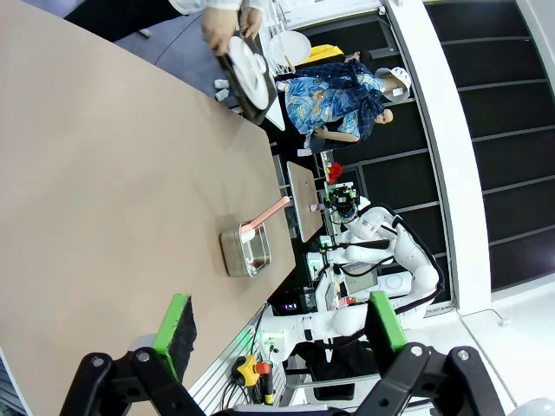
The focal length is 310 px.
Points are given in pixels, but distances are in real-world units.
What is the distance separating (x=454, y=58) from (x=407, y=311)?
462.7 cm

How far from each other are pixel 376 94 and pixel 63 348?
1.956 m

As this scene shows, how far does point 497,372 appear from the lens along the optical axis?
2.554m

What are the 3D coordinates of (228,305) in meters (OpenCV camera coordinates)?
(-0.105, 0.202, 0.663)

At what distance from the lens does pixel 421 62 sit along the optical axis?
13.071ft

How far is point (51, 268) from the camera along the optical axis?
0.279m

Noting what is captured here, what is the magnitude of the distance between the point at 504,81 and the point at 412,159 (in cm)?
215.1

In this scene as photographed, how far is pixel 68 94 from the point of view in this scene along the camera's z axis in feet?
1.093

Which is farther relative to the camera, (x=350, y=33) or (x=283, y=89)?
(x=350, y=33)

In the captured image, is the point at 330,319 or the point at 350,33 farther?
the point at 350,33

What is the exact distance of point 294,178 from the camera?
236.7cm

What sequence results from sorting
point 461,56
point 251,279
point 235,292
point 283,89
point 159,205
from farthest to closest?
point 461,56, point 283,89, point 251,279, point 235,292, point 159,205

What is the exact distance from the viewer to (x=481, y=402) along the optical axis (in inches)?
2.69

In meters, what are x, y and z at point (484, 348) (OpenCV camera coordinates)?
(2.621, 1.713, 3.101)

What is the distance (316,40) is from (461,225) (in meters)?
3.686

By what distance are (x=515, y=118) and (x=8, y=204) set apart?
5.649m

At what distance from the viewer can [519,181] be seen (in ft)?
12.917

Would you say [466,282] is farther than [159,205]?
Yes

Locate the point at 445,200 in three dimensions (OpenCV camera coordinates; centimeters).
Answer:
(252.1, -18.6, 424.9)

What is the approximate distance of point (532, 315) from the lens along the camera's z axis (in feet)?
10.720

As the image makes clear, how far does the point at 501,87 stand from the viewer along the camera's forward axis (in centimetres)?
383.1

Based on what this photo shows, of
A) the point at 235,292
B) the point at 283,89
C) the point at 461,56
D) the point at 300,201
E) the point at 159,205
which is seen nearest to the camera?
the point at 159,205

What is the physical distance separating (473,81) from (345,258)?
395.5 centimetres
